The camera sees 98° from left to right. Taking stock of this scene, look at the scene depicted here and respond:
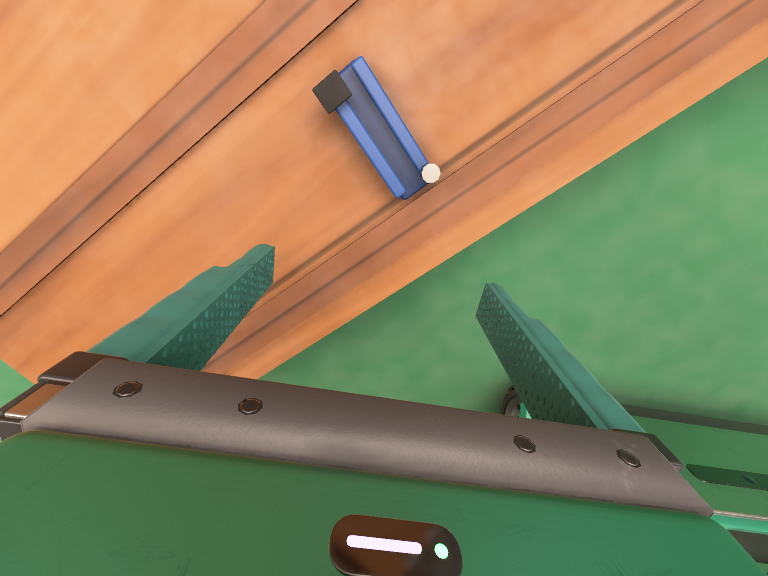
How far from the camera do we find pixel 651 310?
46.0cm

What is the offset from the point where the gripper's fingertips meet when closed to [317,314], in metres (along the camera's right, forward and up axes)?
(-0.053, 0.074, -0.026)

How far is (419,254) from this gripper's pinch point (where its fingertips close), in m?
0.07

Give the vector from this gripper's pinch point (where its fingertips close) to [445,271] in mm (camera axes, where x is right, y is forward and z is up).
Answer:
(83, 230, 18)

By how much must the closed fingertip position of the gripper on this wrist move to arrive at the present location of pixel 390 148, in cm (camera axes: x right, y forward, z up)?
(0.7, 1.9, 9.1)

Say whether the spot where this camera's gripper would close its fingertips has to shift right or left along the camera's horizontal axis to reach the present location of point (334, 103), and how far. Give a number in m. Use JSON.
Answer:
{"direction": "left", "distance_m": 0.026}

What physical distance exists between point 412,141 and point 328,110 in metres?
0.06

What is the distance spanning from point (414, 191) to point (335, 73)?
87 mm

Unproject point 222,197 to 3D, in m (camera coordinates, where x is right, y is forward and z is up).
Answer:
(-0.118, 0.245, 0.066)

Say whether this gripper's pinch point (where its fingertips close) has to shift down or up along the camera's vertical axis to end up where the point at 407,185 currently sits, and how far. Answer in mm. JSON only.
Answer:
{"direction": "up", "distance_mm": 69}

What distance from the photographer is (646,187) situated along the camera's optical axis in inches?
15.66

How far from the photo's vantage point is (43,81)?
217mm

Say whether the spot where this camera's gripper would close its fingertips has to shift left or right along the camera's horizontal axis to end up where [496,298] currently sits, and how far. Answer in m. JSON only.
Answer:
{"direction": "right", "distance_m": 0.066}

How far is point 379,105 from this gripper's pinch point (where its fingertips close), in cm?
11.1

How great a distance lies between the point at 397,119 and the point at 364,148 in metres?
0.03

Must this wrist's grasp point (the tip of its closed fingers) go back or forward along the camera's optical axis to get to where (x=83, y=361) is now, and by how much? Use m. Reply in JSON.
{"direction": "back", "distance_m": 0.124}

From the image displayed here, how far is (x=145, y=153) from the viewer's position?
0.23 meters

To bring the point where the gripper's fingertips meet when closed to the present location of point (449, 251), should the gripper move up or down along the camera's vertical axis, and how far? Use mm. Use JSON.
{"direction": "up", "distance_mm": 25}

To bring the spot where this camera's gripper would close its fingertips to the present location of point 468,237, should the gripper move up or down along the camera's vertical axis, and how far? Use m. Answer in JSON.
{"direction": "up", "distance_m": 0.035}

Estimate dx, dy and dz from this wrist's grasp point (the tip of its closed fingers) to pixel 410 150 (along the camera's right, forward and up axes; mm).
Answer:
(20, 13, 87)
